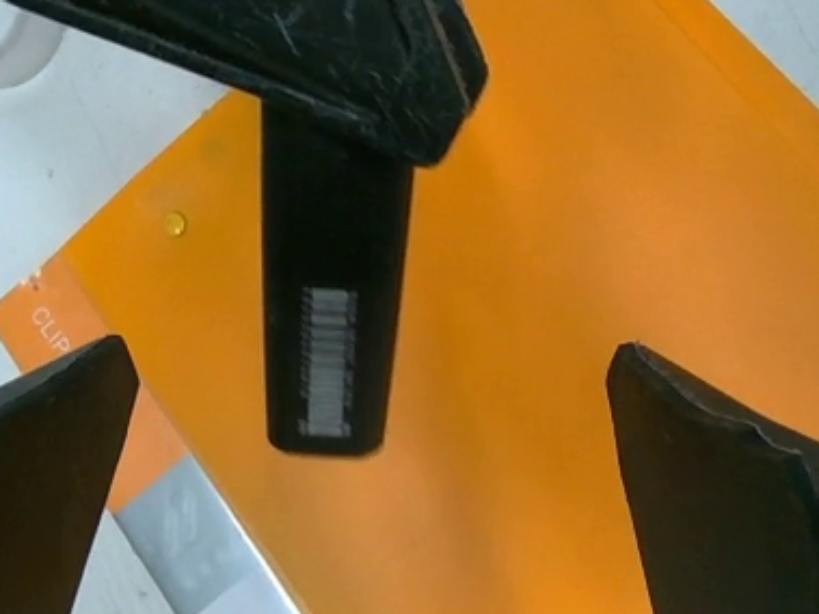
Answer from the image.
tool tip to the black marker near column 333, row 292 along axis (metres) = 0.009
